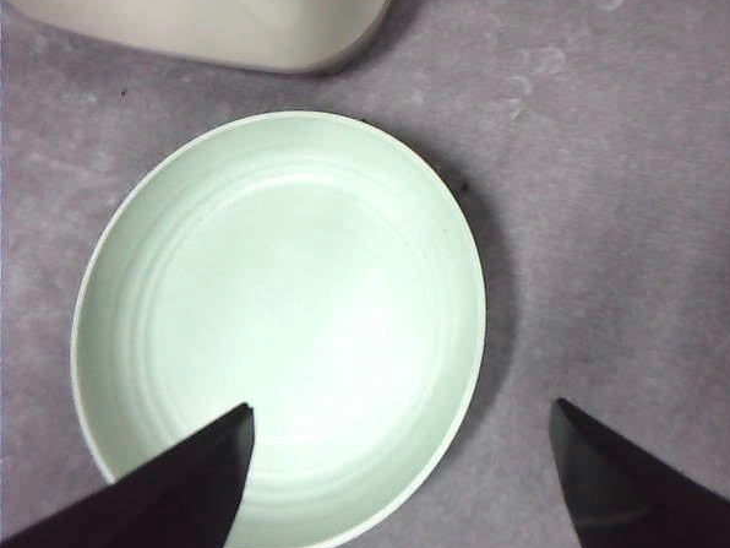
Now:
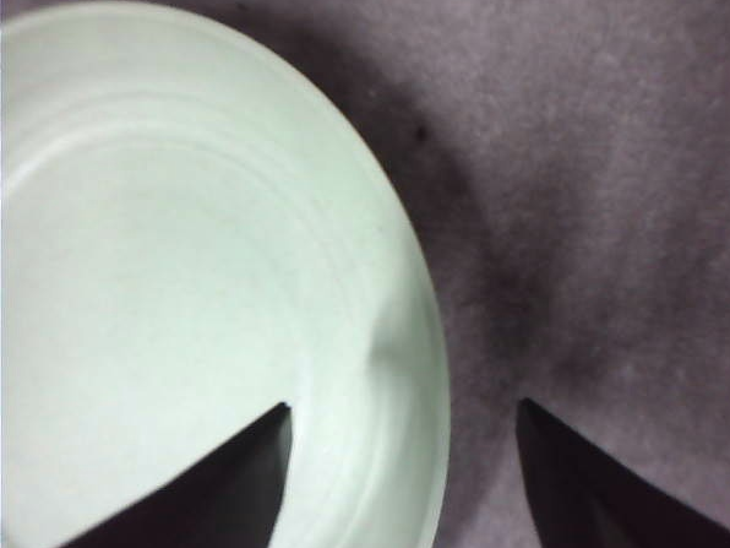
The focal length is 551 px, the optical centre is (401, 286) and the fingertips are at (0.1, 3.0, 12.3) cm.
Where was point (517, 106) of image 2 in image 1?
[517, 174]
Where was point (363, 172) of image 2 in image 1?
[440, 196]
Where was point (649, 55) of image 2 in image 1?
[586, 150]
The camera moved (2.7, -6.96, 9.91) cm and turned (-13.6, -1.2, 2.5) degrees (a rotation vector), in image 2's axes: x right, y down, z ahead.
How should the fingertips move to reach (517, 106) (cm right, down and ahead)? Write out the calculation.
Same point in image 1: (517, 174)
Lens distortion: small
Corrected for the turn = (517, 174) rotated by (13.6, 1.2, -2.5) degrees = (531, 21)
Shift in y = 21 - 106 = -85 px
Pixels from centre = 21 - 286 = -265 px
Depth = (focal length * move down - pixels from centre * move ahead) / shift = (551 * (-6.96) - (-265) * 9.91) / (-85) = (-3834.96 - (-2626.15)) / (-85) = -1208.81 / (-85) = 14.2 cm
Right of the camera = (x - centre x) * depth / focal length = (517 - 401) * 14.2 / 551 = 3.0 cm
Down from the camera = (y - centre y) * depth / focal length = (106 - 286) * 14.2 / 551 = -4.6 cm
From the fingertips = (right, down, depth) - fingertips = (3.0, -4.6, 14.2) - (0.1, 3.0, 12.3) = (2.9, -7.6, 1.9) cm
Between the fingers? no
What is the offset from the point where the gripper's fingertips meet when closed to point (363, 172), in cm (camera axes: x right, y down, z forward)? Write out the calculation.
Same point in image 1: (440, 196)
Lens distortion: small
Corrected for the turn = (440, 196) rotated by (13.6, 1.2, -2.5) degrees = (448, 51)
Shift in y = 51 - 172 = -121 px
Pixels from centre = 51 - 286 = -235 px
Depth = (focal length * move down - pixels from centre * move ahead) / shift = (551 * (-6.96) - (-235) * 9.91) / (-121) = (-3834.96 - (-2328.85)) / (-121) = -1506.11 / (-121) = 12.4 cm
Right of the camera = (x - centre x) * depth / focal length = (363 - 401) * 12.4 / 551 = -0.9 cm
Down from the camera = (y - centre y) * depth / focal length = (172 - 286) * 12.4 / 551 = -2.6 cm
From the fingertips = (right, down, depth) - fingertips = (-0.9, -2.6, 12.4) - (0.1, 3.0, 12.3) = (-1.0, -5.6, 0.1) cm
Between the fingers? no
